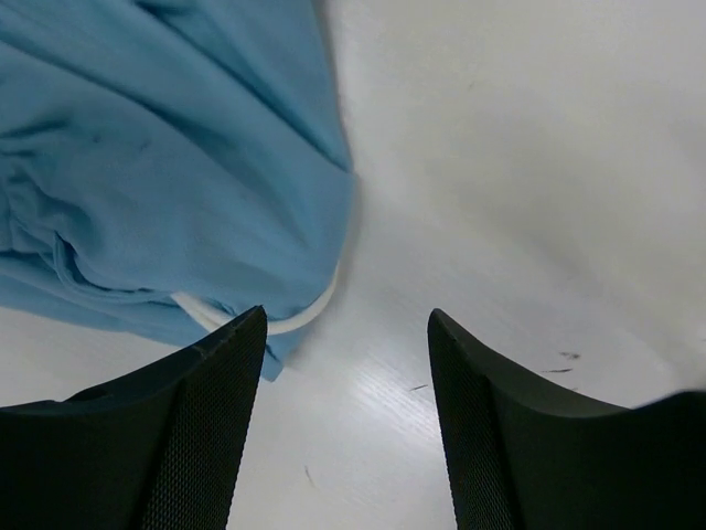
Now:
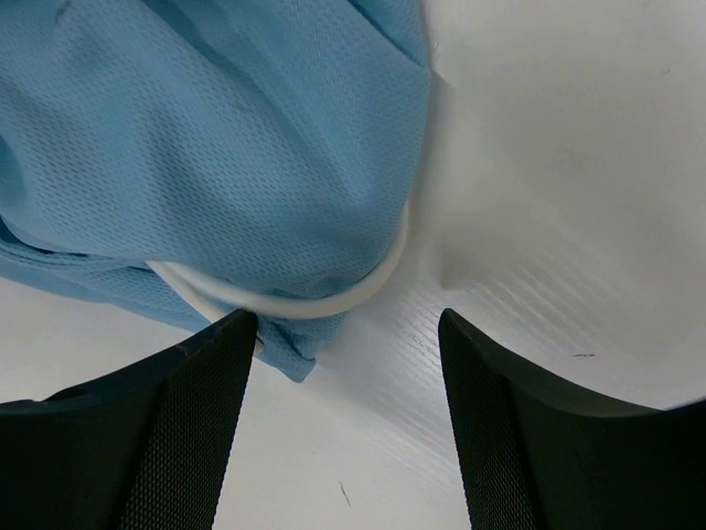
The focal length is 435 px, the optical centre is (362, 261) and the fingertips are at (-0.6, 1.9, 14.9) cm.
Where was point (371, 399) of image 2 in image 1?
[323, 394]
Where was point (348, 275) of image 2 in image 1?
[302, 303]
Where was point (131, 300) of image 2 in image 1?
[154, 325]
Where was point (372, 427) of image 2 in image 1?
[327, 420]
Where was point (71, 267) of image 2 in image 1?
[121, 299]
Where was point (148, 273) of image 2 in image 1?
[172, 304]
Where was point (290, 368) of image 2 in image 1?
[267, 369]
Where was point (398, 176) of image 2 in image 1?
[337, 239]
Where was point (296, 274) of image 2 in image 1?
[270, 303]
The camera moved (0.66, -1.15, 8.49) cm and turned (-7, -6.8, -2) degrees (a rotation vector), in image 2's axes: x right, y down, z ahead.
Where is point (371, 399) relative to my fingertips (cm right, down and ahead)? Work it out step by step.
In image 1: (323, 394)
Lens distortion: small
Without the rotation = (323, 394) rotated by (7, 6.8, 2) degrees = (372, 337)
Disparity in y = 337 − 399 = -62 px
Pixels from centre = 337 − 261 = 76 px
Depth = (focal length × move down − pixels from centre × move ahead) ÷ disparity = (435 × (-1.15) − 76 × 8.49) ÷ (-62) = (-500.25 − 645.24) ÷ (-62) = -1145.49 ÷ (-62) = 18.5 cm
Right of the camera = (x − centre x) × depth ÷ focal length = (371 − 362) × 18.5 ÷ 435 = 0.4 cm
Down from the camera = (y − centre y) × depth ÷ focal length = (399 − 261) × 18.5 ÷ 435 = 5.9 cm
From the fingertips = (right, down, depth) − fingertips = (0.4, 5.9, 18.5) − (-0.6, 1.9, 14.9) = (1.0, 4.0, 3.6) cm
Between the fingers? no
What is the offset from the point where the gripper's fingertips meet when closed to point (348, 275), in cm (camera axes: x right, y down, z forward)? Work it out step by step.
In image 1: (302, 303)
Lens distortion: small
Without the rotation = (302, 303) rotated by (7, 6.8, 2) degrees = (354, 248)
Disparity in y = 248 − 275 = -27 px
Pixels from centre = 248 − 261 = -13 px
Depth = (focal length × move down − pixels from centre × move ahead) ÷ disparity = (435 × (-1.15) − (-13) × 8.49) ÷ (-27) = (-500.25 − (-110.37)) ÷ (-27) = -389.88 ÷ (-27) = 14.4 cm
Right of the camera = (x − centre x) × depth ÷ focal length = (348 − 362) × 14.4 ÷ 435 = -0.5 cm
Down from the camera = (y − centre y) × depth ÷ focal length = (275 − 261) × 14.4 ÷ 435 = 0.5 cm
From the fingertips = (right, down, depth) − fingertips = (-0.5, 0.5, 14.4) − (-0.6, 1.9, 14.9) = (0.1, -1.4, -0.5) cm
Between the fingers? maybe
